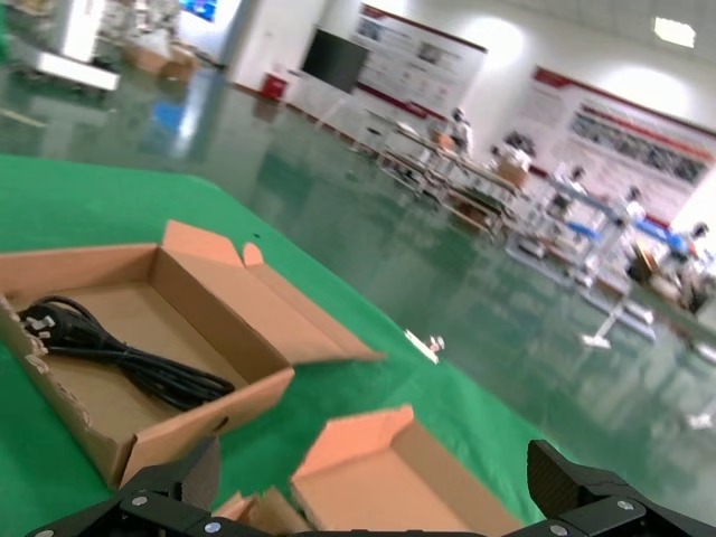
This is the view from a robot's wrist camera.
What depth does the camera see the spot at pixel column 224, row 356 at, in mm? 488 mm.
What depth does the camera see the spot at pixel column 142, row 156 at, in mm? 3181 mm.
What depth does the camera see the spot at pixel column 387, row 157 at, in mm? 5848 mm.
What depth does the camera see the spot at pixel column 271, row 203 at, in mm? 3294 mm.
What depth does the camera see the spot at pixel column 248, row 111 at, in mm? 5562 mm.
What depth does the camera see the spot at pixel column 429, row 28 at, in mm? 5640 mm.
